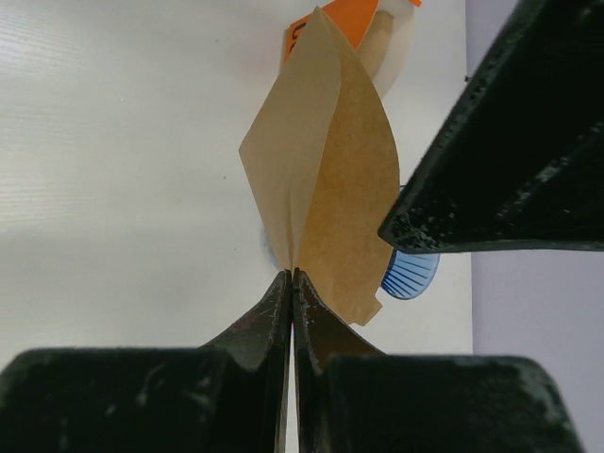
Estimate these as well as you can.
**Question:** Of pixel (19, 209) and pixel (576, 153), which is a longer way from the camera? Answer in a sentence.
**Answer:** Of pixel (19, 209) and pixel (576, 153), the one sitting further away is pixel (19, 209).

**Question:** Work out how far pixel (217, 79) is from the camera's viewpoint. In millimeters, please. Answer in a sentence.
**Answer:** The distance between the lens and pixel (217, 79) is 374 mm.

**Question:** What is the distance between the camera and pixel (577, 199) (millimeters)? Answer in a sentence.
**Answer:** The camera's distance to pixel (577, 199) comes out to 84 mm.

**Question:** Pixel (512, 258) vs pixel (512, 51), which is nearer the lens? Answer in a sentence.
**Answer:** Out of pixel (512, 258) and pixel (512, 51), closest to the camera is pixel (512, 51).

**Question:** What is the depth value of pixel (474, 319) (millimeters)? Answer in a sentence.
**Answer:** Pixel (474, 319) lies at roughly 668 mm from the camera.

**Question:** how far pixel (217, 79) from pixel (577, 199)
In millimeters, please. Answer in a sentence.
**Answer:** The segment joining pixel (217, 79) and pixel (577, 199) has a length of 357 mm.

**Question:** How far would I have to move to get from pixel (512, 258) to pixel (576, 153) in a straight line (millimeters)? Answer in a sentence.
**Answer:** As the crow flies, pixel (512, 258) to pixel (576, 153) is 613 mm.

